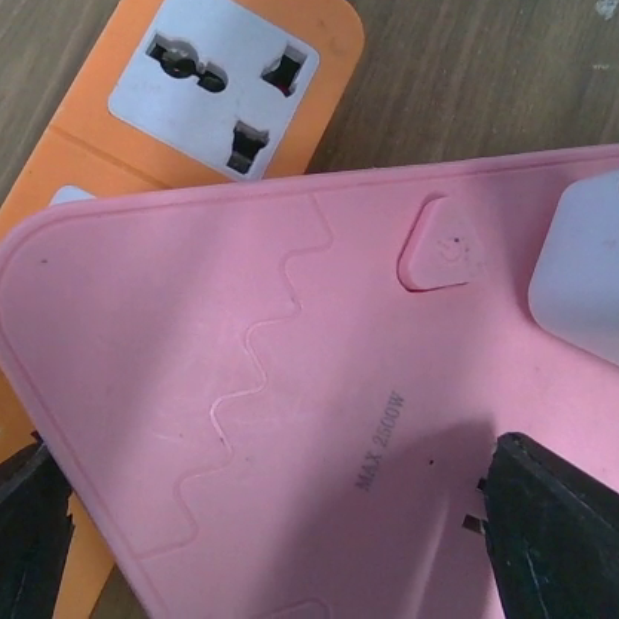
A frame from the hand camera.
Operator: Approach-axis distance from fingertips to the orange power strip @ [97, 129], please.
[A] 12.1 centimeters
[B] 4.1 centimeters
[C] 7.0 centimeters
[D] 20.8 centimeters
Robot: [B] 4.1 centimeters
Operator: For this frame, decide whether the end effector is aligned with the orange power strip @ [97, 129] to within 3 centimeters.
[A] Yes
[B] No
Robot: [B] No
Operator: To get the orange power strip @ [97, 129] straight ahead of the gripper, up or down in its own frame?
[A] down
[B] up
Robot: [B] up
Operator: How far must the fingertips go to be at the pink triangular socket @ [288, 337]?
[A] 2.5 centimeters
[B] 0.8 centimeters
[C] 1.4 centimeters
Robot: [A] 2.5 centimeters
